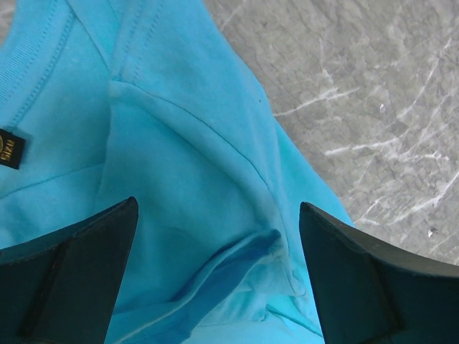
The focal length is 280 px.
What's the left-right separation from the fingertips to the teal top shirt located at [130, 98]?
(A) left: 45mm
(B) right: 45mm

A

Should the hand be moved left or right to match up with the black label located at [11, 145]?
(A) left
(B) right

A

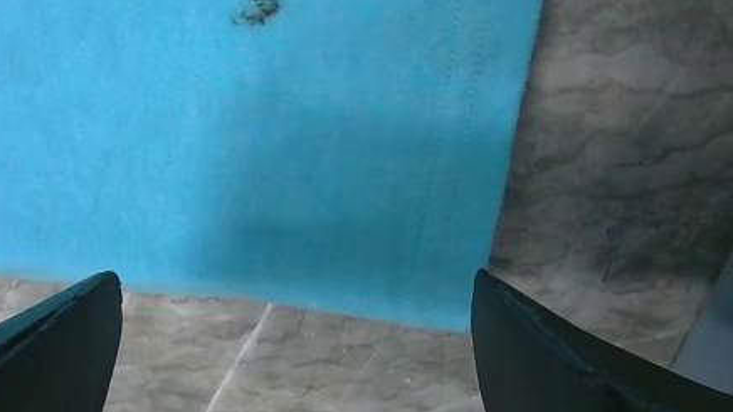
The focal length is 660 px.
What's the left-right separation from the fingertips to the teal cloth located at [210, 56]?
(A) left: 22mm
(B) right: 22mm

A

